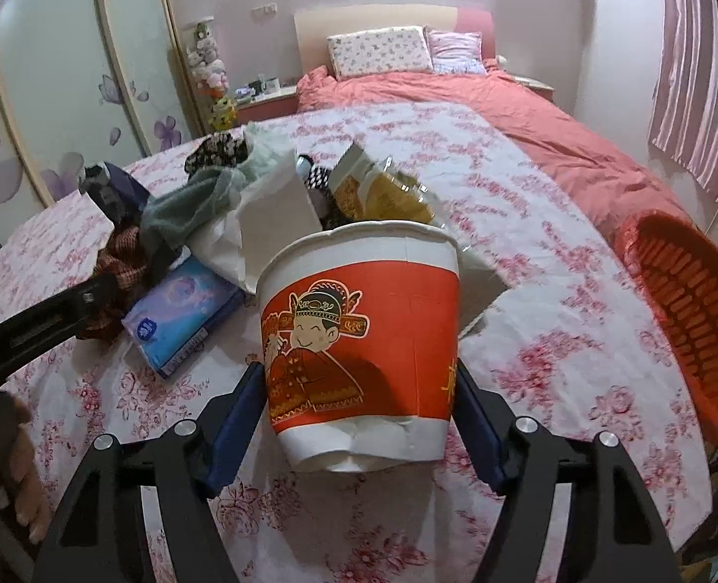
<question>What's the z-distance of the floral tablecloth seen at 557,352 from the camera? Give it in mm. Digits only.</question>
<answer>136</answer>
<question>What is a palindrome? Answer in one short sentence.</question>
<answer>A palindrome is a word or phrase that reads the same forwards and backwards.</answer>
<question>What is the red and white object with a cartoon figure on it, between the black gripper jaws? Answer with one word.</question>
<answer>Cup</answer>
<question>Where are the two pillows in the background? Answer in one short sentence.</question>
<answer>The two pillows are on the bed, next to the headboard.</answer>
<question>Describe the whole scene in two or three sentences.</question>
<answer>A black gripper is at a red and white paper cup with a cartoon figure on it, above a surface covered in floral cloth. Behind the cup is a pile of items, including crumpled cloth, a blue packet and wrappers. Further back is a bedroom with a pink bed, and a red basket stands on the right.</answer>
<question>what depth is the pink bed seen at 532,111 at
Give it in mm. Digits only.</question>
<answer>1119</answer>
